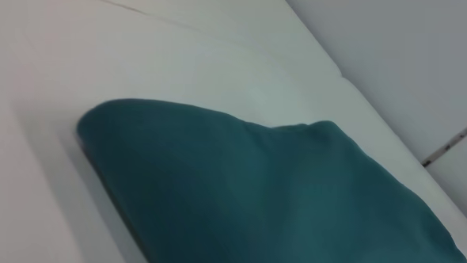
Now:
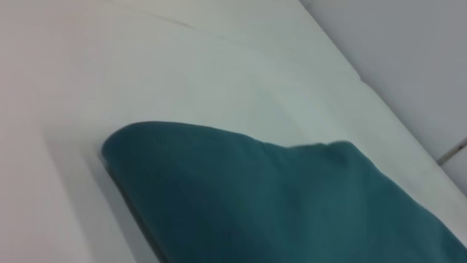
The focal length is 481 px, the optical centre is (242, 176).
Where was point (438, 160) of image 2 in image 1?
[423, 162]
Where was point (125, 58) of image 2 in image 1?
[43, 48]
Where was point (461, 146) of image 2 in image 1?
[447, 147]
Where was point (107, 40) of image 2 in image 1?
[20, 26]
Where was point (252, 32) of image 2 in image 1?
[218, 20]
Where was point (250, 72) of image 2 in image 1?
[212, 66]
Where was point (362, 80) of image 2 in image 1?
[342, 75]
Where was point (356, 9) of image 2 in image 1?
out of view
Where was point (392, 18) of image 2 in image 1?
[374, 8]
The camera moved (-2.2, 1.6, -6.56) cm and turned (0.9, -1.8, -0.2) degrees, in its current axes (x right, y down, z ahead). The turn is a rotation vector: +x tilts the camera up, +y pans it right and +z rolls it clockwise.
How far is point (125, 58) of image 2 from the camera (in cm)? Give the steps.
Same point in image 1: (43, 48)
Lens distortion: small
Without the rotation = (43, 48) rotated by (-0.9, 1.8, 0.2) degrees = (62, 57)
Disparity in x = 62 - 125 = -63 px
Pixels from centre = 62 - 242 = -180 px
Depth = (focal length * move right - pixels from centre * move ahead) / disparity = (481 * (-2.2) - (-180) * (-6.56)) / (-63) = (-1058.2 - 1180.8) / (-63) = -2239 / (-63) = 35.5 cm
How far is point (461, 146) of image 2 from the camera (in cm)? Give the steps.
Same point in image 1: (447, 147)
Lens distortion: small
Without the rotation = (447, 147) rotated by (-0.9, 1.8, 0.2) degrees = (465, 155)
Disparity in y = 155 - 146 = 9 px, too small to triangulate
Depth ≈ 79.0 cm
